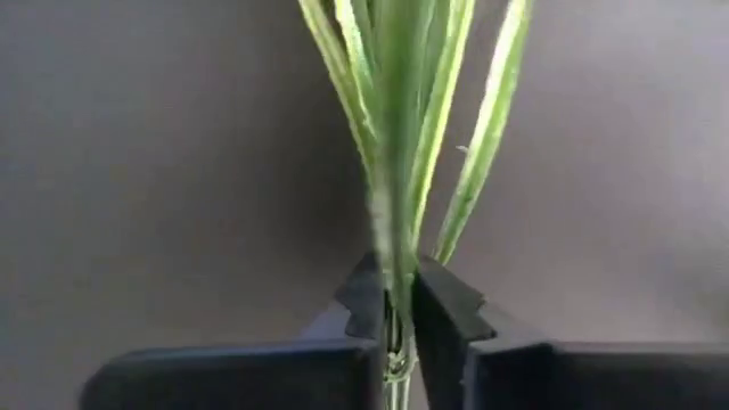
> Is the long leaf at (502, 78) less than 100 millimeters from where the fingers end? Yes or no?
Yes.
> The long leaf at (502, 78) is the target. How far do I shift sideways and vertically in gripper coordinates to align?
Right by 30 millimeters, up by 52 millimeters.
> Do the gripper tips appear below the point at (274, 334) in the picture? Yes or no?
No.
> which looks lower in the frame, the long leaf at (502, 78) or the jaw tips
The jaw tips.
